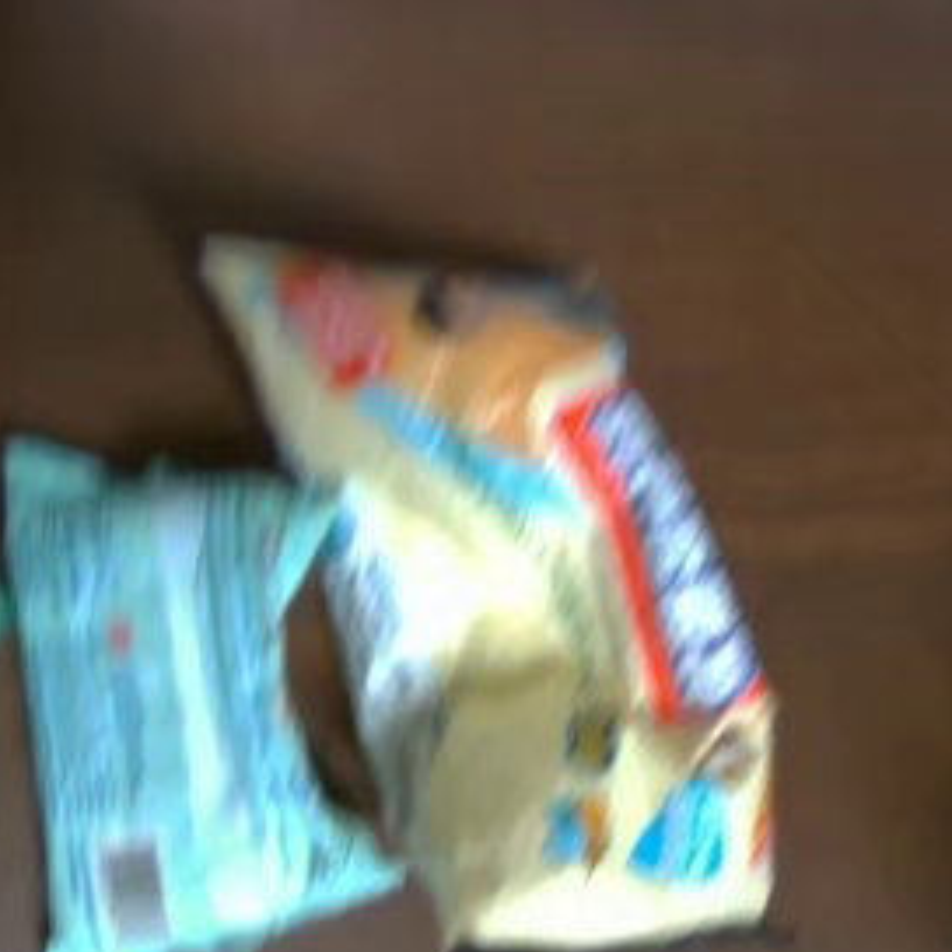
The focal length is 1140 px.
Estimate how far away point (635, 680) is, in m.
0.277
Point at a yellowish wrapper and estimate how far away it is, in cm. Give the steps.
Location: (554, 663)
Opposite edges: (416, 271), (640, 941)
Span in pixels = √((640 - 416)² + (941 - 271)²) = 706 px
Real span ≈ 16.4 cm
Distance = focal length · real span / span in pixels = 1140 · 16.4 / 706 = 26.5 cm
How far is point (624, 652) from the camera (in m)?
0.279
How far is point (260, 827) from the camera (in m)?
0.260
